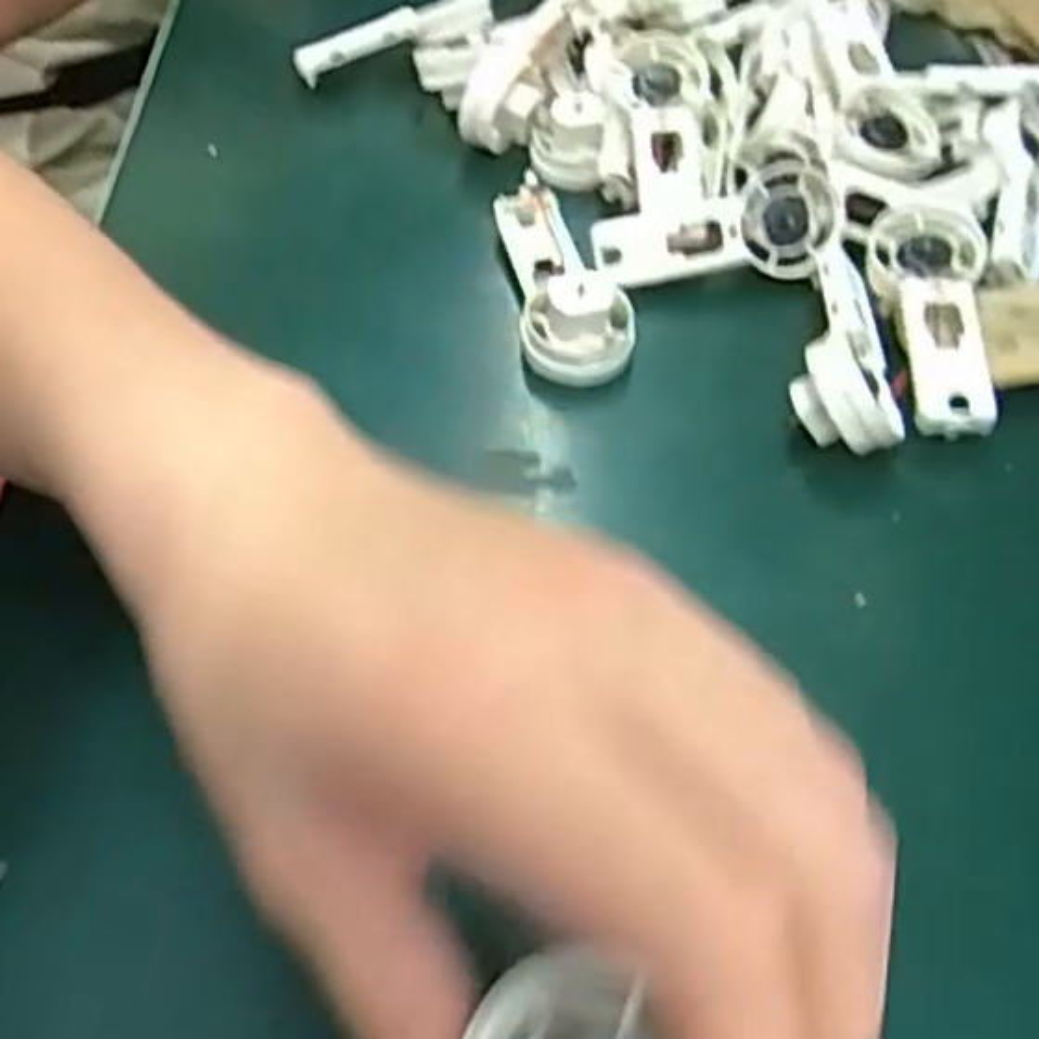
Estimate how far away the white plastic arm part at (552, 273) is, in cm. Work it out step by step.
Edge pixels: (533, 172), (576, 388)
Real span: about 8.1 cm
Apparent span = sqrt((576 - 533)^2 + (388 - 172)^2) = 220 px
Focal length: about 1100 px
Distance = focal length * real span / apparent span = 1100 * 8.1 / 220 = 40.5 cm
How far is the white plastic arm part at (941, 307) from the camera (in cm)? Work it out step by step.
Edge pixels: (922, 206), (938, 437)
Real span: about 7.7 cm
Apparent span = sqrt((938 - 922)^2 + (437 - 206)^2) = 232 px
Distance = focal length * real span / apparent span = 1100 * 7.7 / 232 = 36.5 cm
